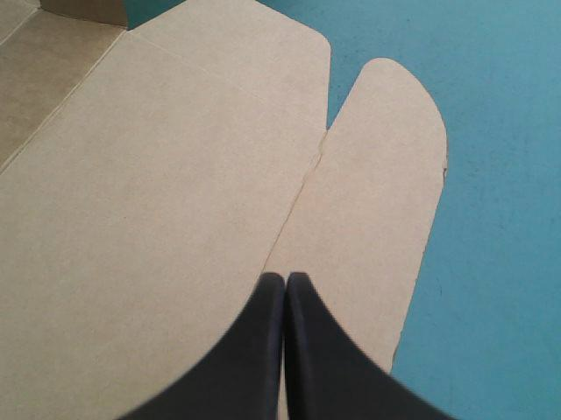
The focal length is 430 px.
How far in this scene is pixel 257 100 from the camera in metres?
0.362

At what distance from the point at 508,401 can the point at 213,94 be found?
0.302m

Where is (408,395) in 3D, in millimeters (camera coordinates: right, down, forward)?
(20, 31, 67)

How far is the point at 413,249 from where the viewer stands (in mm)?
311

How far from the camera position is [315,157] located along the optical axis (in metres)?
0.341

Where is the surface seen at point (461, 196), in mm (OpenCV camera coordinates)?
(141, 5, 337)

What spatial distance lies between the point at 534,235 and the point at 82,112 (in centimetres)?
35.5

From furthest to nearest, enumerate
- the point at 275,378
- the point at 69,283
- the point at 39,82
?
the point at 39,82 > the point at 69,283 > the point at 275,378

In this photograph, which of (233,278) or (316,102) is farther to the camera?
(316,102)

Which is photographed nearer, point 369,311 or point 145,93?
point 369,311

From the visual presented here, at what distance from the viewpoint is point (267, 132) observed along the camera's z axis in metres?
0.348

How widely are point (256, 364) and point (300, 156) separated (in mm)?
272

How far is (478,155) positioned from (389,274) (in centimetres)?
13.5

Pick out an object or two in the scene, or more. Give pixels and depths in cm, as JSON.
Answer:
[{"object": "lid panel", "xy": [149, 219], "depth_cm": 30.2}]

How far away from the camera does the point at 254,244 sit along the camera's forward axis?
301 millimetres

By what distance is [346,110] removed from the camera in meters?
0.367

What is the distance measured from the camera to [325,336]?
0.086m

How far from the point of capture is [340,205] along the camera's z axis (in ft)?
1.060
